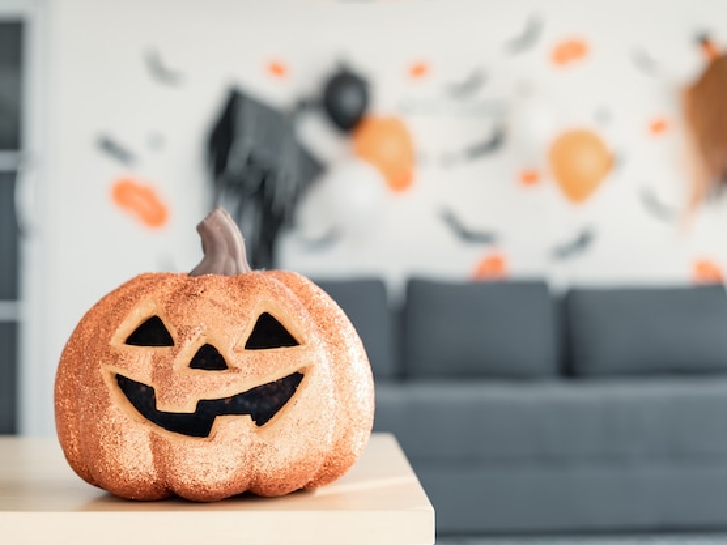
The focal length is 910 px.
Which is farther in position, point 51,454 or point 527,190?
point 527,190

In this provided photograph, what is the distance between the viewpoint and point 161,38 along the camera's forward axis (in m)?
3.96

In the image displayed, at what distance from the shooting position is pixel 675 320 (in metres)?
3.29

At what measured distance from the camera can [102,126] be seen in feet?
12.9

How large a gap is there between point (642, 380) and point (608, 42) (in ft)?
5.20

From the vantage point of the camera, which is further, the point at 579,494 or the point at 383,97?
the point at 383,97

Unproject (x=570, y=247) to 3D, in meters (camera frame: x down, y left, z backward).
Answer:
(-0.11, -0.88, -3.84)

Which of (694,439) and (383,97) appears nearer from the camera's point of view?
(694,439)

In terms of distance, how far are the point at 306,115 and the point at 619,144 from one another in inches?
52.7

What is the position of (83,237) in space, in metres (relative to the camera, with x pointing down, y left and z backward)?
(-0.15, 1.21, -3.92)

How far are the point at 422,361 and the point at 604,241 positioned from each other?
105 cm

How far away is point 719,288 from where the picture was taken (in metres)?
3.42

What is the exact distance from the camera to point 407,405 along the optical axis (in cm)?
269

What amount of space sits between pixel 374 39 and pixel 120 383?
3.30m

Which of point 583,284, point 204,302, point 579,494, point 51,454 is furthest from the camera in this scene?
point 583,284

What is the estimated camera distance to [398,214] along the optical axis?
3.85 metres

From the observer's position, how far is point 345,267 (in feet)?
12.6

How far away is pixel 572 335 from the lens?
135 inches

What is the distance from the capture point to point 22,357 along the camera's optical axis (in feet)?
12.7

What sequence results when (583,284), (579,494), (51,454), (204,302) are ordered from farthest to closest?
(583,284)
(579,494)
(51,454)
(204,302)

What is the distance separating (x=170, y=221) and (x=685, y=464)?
2296 mm

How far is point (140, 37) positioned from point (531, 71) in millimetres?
1705

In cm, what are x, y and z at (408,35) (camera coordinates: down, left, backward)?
(-102, -19, -391)
